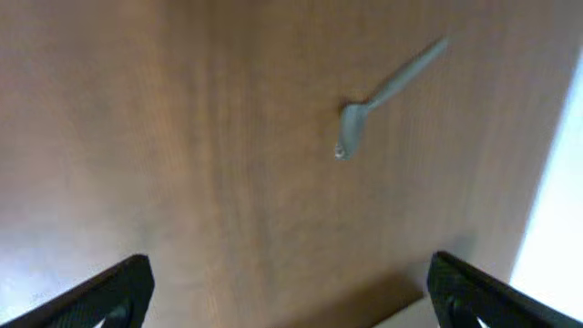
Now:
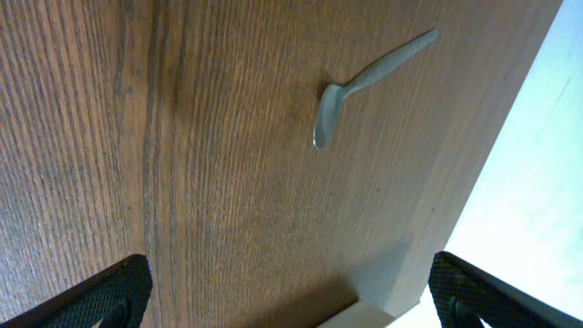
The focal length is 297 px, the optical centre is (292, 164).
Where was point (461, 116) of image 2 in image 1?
[502, 104]
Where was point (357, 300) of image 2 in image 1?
[423, 296]
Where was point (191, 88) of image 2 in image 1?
[239, 130]
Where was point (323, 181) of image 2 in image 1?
[361, 185]
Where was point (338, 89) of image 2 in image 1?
[357, 107]
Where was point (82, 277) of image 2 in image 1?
[184, 272]
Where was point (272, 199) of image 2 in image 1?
[317, 205]
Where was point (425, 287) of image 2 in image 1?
[509, 284]
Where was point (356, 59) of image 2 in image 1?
[369, 80]
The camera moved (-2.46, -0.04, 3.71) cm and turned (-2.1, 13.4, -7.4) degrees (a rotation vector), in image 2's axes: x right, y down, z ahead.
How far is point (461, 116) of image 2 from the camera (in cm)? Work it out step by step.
Match in image 1: (502, 104)
Lens distortion: small
Without the rotation = (502, 104) rotated by (2.1, -13.4, 7.4) degrees = (418, 121)
Shift in x = 418 - 461 = -43 px
Pixels from centre = 418 - 292 = 126 px
Depth = (focal length * move right - pixels from centre * move ahead) / shift = (297 * (-2.46) - 126 * 3.71) / (-43) = (-730.62 - 467.46) / (-43) = -1198.08 / (-43) = 27.9 cm
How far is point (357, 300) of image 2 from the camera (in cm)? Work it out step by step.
Match in image 1: (423, 296)
Lens distortion: small
Without the rotation = (423, 296) rotated by (2.1, -13.4, 7.4) degrees = (330, 285)
Shift in x = 330 - 357 = -27 px
Pixels from centre = 330 - 292 = 38 px
Depth = (focal length * move right - pixels from centre * move ahead) / shift = (297 * (-2.46) - 38 * 3.71) / (-27) = (-730.62 - 140.98) / (-27) = -871.6 / (-27) = 32.3 cm
